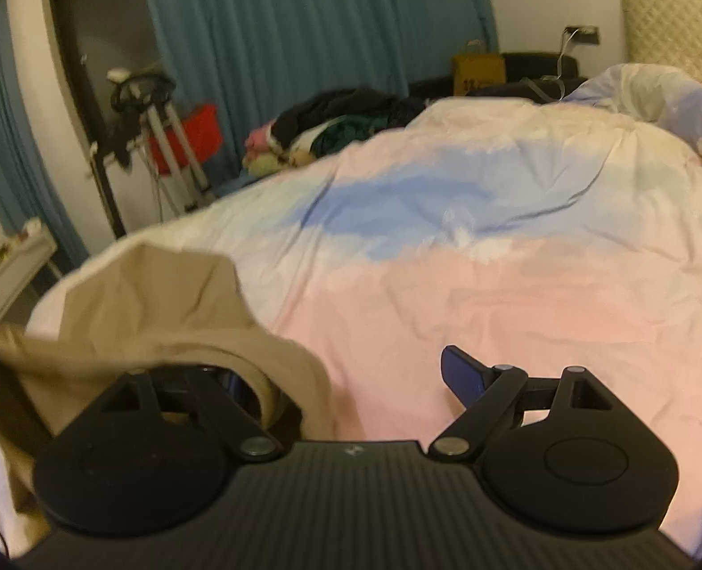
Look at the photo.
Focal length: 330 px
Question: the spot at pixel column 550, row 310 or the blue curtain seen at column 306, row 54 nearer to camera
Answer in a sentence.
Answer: Of the spot at pixel column 550, row 310 and the blue curtain seen at column 306, row 54, the camera is closer to the spot at pixel column 550, row 310.

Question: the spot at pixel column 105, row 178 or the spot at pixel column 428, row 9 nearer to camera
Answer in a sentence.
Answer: Of the spot at pixel column 105, row 178 and the spot at pixel column 428, row 9, the camera is closer to the spot at pixel column 105, row 178.

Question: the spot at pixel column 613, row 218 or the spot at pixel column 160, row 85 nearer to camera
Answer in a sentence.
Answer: Of the spot at pixel column 613, row 218 and the spot at pixel column 160, row 85, the camera is closer to the spot at pixel column 613, row 218.

